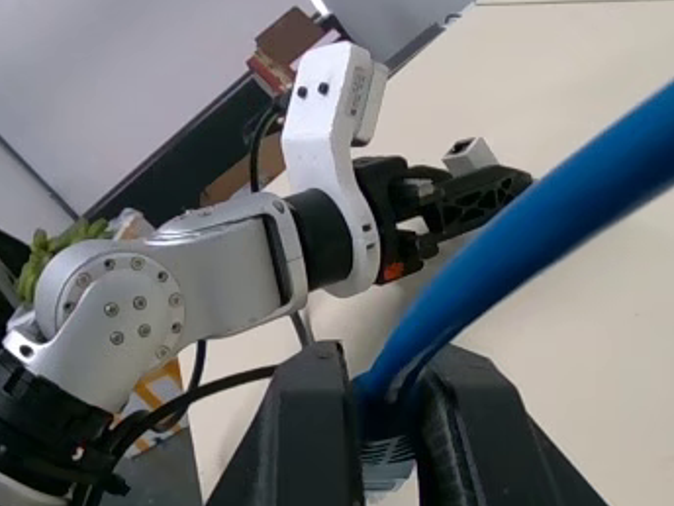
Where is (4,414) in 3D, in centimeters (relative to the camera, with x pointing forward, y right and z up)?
(28.3, -12.6, -6.2)

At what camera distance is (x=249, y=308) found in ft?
1.090

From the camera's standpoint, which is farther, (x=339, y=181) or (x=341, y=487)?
(x=339, y=181)

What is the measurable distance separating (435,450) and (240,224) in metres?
0.257

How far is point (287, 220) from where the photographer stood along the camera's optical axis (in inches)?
13.25

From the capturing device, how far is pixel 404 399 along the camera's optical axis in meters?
0.084

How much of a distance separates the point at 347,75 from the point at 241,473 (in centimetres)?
29.9

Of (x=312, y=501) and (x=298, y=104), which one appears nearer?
(x=312, y=501)

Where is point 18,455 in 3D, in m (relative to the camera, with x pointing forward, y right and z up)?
(0.285, -0.122, -0.078)

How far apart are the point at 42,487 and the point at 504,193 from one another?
252mm

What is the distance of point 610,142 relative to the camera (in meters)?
0.057

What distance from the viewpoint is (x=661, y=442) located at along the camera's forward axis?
24.2cm

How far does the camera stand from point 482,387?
7.9 centimetres

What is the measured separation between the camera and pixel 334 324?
43.3 centimetres

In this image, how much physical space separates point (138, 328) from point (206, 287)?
3.5 cm

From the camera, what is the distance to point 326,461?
6.8 centimetres

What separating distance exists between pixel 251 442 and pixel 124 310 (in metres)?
0.231

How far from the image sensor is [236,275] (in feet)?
1.069

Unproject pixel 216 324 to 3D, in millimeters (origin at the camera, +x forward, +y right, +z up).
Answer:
(324, -51, -31)

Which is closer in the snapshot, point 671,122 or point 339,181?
point 671,122

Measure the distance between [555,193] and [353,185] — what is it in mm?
296
